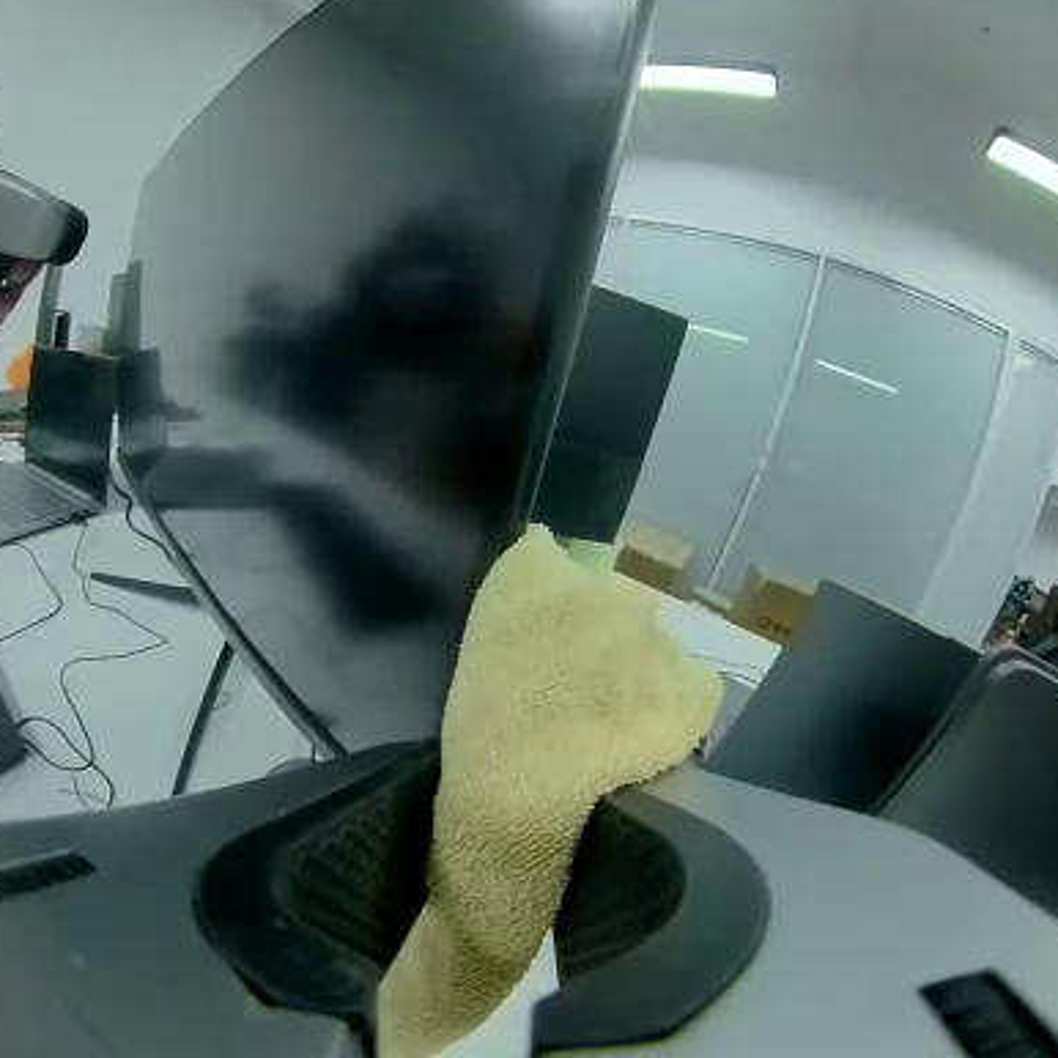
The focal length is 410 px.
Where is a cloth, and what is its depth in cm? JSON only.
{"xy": [527, 768], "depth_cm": 6.8}
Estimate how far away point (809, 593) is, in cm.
153.5
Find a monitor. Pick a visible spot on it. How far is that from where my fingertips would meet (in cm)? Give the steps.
Where the fingertips would meet: at (478, 727), depth ~ 10.7 cm
Monitor: at (631, 343), depth ~ 55.8 cm
Forward = object depth - fingertip depth = 55.8 - 10.7 = 45.1 cm
Right of the fingertips ~ 19.2 cm
Down from the fingertips ~ -32.9 cm
Distance = sqrt(forward**2 + right**2 + down**2) = sqrt(45.1**2 + 19.2**2 + (-32.9)**2) = 59.0 cm
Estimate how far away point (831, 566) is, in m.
2.00
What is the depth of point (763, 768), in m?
0.30
